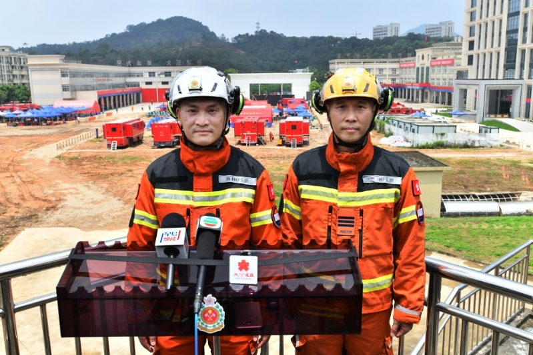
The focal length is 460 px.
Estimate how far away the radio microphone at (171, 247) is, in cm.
207.0
